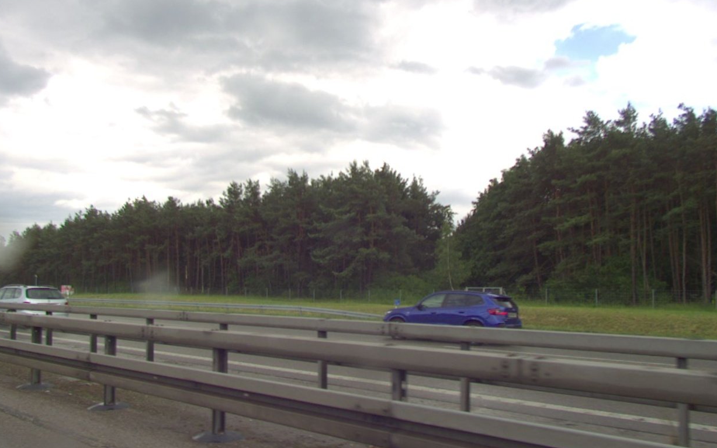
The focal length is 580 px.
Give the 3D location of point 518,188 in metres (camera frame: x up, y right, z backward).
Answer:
(3.10, 14.60, -55.54)

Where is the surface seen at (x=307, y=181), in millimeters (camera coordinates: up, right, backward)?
(4765, -6009, -67367)

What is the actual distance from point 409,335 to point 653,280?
44.2 metres

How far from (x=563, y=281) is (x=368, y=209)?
70.9 feet

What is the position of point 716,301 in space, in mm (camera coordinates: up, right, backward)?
(-5591, 26148, -44793)

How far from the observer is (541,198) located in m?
54.0

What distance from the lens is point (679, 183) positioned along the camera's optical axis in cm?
4290

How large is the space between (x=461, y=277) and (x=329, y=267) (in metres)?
13.9

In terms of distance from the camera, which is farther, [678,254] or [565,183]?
[678,254]

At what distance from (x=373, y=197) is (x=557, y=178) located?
55.4ft

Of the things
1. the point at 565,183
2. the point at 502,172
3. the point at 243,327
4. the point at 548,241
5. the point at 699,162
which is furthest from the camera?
the point at 502,172

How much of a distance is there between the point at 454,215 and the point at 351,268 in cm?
2558

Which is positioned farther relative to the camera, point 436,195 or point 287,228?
point 436,195

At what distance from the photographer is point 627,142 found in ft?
148

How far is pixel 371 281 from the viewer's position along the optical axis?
5935cm

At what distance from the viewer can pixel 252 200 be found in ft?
240

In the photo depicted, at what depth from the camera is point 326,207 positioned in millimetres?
65414

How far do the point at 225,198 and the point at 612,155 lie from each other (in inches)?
1839

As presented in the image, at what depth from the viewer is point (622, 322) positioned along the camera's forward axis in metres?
5.32

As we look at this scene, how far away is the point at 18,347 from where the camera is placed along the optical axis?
1300 cm

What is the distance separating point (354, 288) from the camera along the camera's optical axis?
60.6m

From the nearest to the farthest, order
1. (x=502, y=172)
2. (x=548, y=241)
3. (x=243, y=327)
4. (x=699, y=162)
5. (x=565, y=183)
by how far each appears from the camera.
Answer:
(x=243, y=327)
(x=699, y=162)
(x=565, y=183)
(x=548, y=241)
(x=502, y=172)

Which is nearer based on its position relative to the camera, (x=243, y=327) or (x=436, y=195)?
(x=243, y=327)
